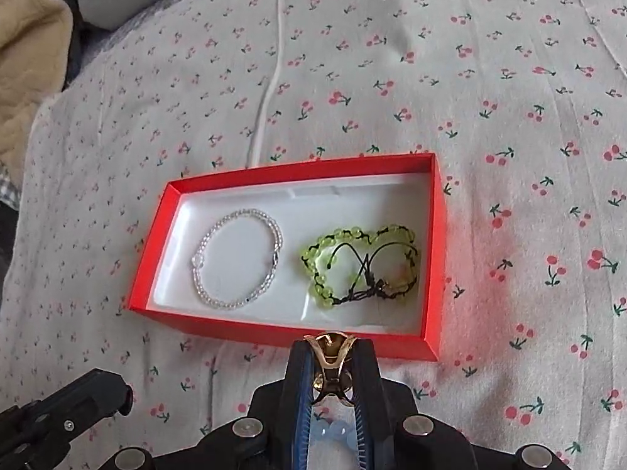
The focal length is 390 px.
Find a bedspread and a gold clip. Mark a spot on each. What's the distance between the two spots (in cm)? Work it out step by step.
Bedspread: pixel (626, 94), depth ≈ 19.8 cm
Gold clip: pixel (333, 380), depth ≈ 12.0 cm
Offset across the image ≈ 25.7 cm
Depth offset = 19.8 − 12.0 = 7.8 cm
Total distance = √(offset across the image² + depth offset²) = √(25.7² + 7.8²) = 26.9 cm
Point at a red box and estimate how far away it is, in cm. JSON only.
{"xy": [420, 344], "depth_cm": 15.8}
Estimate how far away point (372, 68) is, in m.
0.285
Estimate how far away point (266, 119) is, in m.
0.311
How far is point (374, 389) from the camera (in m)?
0.091
